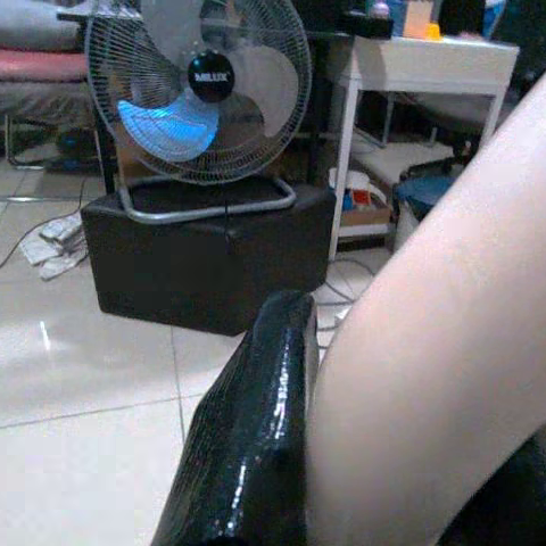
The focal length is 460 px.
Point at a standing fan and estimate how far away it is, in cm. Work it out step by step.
Location: (198, 90)
Opposite edges: (92, 93), (308, 93)
Apparent span = 308 - 92 = 216 px
Physical span ≈ 41.5 cm
Distance from the camera = focal length × physical span / apparent span = 460 × 41.5 / 216 = 88.4 cm
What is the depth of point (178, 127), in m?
0.909
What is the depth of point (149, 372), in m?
0.970
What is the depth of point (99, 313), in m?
1.114
